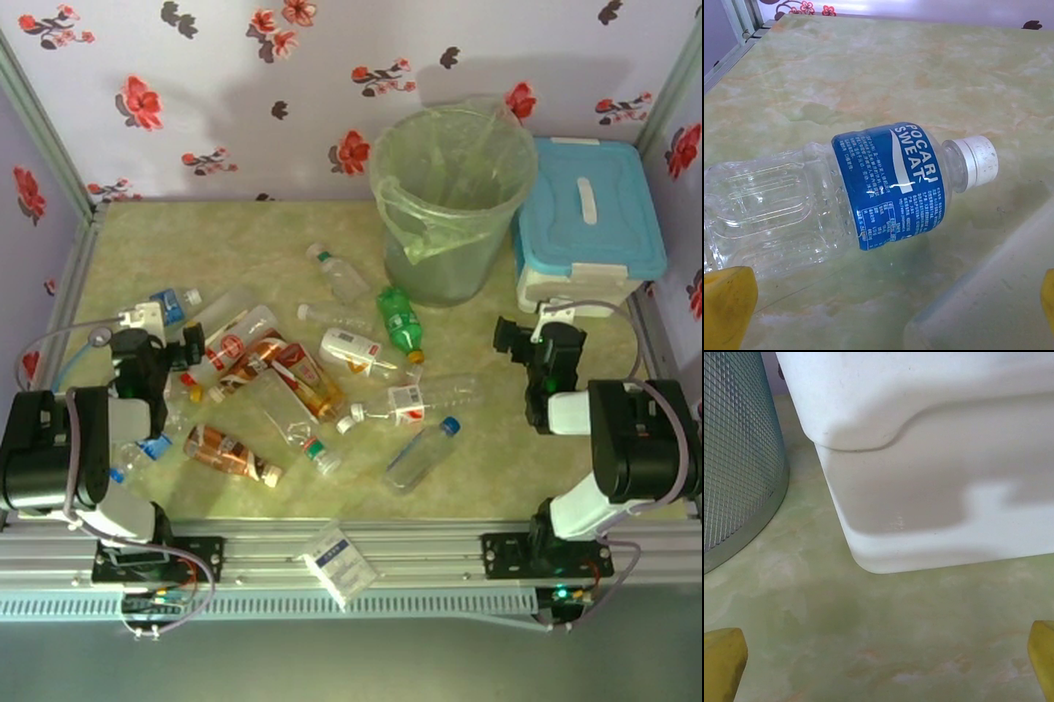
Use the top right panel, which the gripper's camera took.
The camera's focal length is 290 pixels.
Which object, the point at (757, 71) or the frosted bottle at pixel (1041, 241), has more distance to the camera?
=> point at (757, 71)
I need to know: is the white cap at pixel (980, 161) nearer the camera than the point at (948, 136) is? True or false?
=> True
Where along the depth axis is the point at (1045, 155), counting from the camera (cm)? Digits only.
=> 21.7
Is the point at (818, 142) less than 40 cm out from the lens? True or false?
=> True
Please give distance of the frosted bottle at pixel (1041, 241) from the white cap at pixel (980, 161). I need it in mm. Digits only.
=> 54
